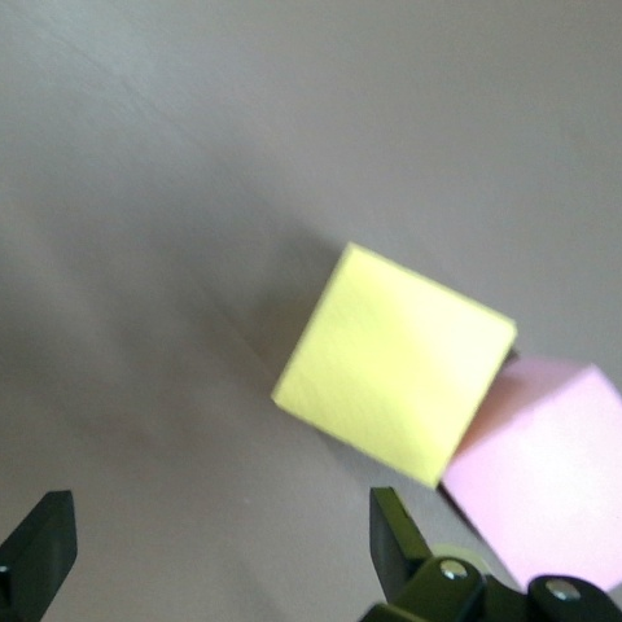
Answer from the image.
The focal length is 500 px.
If this photo were mirrored horizontally, would the yellow block at (393, 366) appear to the left or right of the pink block at (557, 473)?
A. left
B. right
Answer:
B. right
Listing them left to right as the camera sees them, which should I name first, the pink block at (557, 473) or the yellow block at (393, 366)?
A. the yellow block
B. the pink block
Answer:
A. the yellow block
